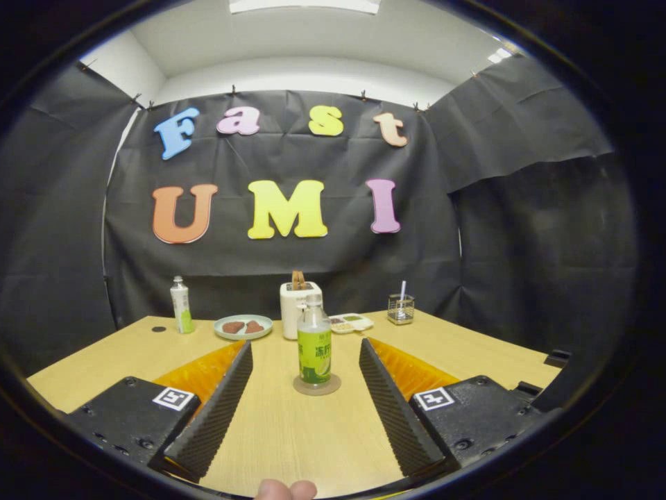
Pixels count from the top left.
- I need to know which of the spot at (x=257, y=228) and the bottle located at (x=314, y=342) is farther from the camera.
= spot at (x=257, y=228)
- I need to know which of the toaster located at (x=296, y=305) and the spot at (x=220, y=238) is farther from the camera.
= spot at (x=220, y=238)
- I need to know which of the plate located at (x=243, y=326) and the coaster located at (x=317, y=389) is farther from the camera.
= plate
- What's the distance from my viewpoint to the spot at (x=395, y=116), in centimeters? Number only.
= 109
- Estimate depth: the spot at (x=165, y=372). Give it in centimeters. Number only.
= 30
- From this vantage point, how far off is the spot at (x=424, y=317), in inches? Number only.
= 30
